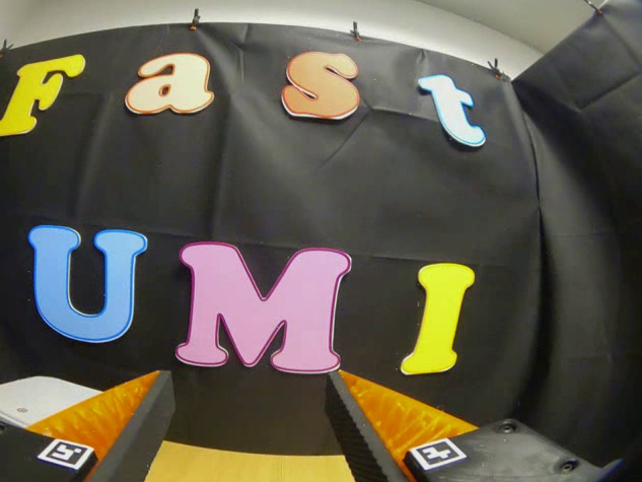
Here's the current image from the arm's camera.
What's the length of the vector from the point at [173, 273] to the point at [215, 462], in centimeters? Around 58.7 centimeters.
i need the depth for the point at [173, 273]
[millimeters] Around 621 millimeters.
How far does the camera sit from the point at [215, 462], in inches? Around 24.4 inches.
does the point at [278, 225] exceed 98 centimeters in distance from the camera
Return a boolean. False
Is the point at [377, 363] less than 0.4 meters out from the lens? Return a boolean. False
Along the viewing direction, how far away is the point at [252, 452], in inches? Around 25.3 inches.
